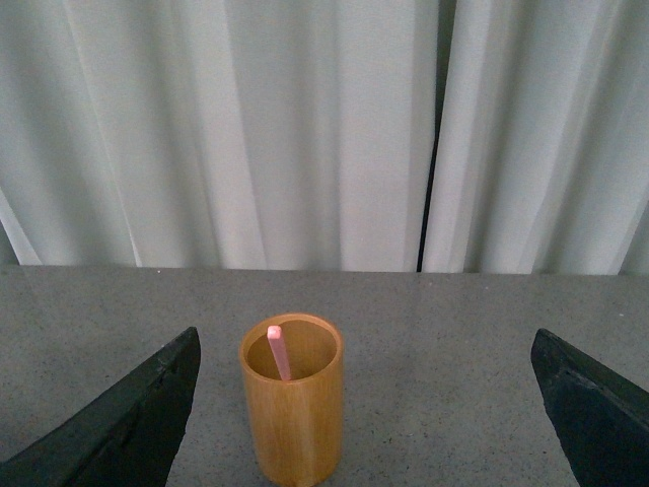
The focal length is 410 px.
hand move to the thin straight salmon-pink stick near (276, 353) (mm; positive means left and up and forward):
[37, -103, 100]
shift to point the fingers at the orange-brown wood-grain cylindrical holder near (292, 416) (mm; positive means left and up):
[33, -186]
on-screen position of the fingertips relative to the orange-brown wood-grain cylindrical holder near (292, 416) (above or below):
above
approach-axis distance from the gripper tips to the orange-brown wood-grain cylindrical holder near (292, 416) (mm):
120
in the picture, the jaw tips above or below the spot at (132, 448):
above
